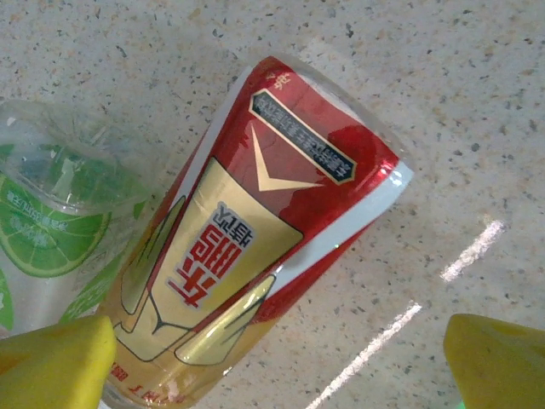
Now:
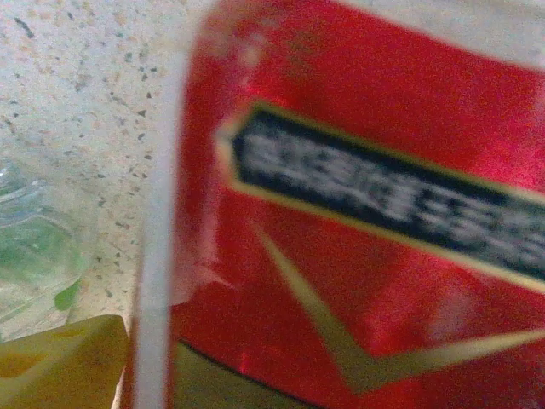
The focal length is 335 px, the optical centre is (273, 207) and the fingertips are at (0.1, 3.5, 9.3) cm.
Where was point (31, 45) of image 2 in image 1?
[124, 61]
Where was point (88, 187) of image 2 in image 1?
[150, 148]
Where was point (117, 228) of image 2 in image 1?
[167, 175]
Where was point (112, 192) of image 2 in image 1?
[166, 151]
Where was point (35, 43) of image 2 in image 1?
[127, 60]
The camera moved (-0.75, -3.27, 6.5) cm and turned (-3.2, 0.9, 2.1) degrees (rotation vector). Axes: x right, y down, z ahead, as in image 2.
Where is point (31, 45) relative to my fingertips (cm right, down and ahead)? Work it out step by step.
Match in image 1: (124, 61)
Lens distortion: small
With the camera's turn undone = (124, 61) rotated by (3.2, -0.9, -2.1) degrees = (108, 43)
Parallax in x = 108 - 31 = 77 px
Pixels from centre = 108 - 273 = -165 px
Depth = (focal length * move right - pixels from centre * move ahead) / parallax = (335 * (-0.75) - (-165) * 6.5) / 77 = (-251.25 - (-1072.5)) / 77 = 821.25 / 77 = 10.7 cm
Right of the camera ≈ -7.9 cm
Down from the camera ≈ -5.2 cm
Offset = (right, down, depth) - fingertips = (-7.9, -5.2, 10.7) - (0.1, 3.5, 9.3) = (-8.0, -8.7, 1.4) cm
Between the fingers? no
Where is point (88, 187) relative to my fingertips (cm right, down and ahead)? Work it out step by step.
Match in image 1: (150, 148)
Lens distortion: small
With the camera's turn undone = (150, 148) rotated by (3.2, -0.9, -2.1) degrees = (140, 133)
Parallax in y = 133 - 187 = -54 px
Pixels from centre = 133 - 207 = -74 px
Depth = (focal length * move down - pixels from centre * move ahead) / parallax = (335 * (-3.27) - (-74) * 6.5) / (-54) = (-1095.45 - (-481)) / (-54) = -614.45 / (-54) = 11.4 cm
Right of the camera = (x - centre x) * depth / focal length = (88 - 273) * 11.4 / 335 = -6.3 cm
Down from the camera = (y - centre y) * depth / focal length = (187 - 207) * 11.4 / 335 = -0.7 cm
Offset = (right, down, depth) - fingertips = (-6.3, -0.7, 11.4) - (0.1, 3.5, 9.3) = (-6.4, -4.2, 2.1) cm
Between the fingers? no
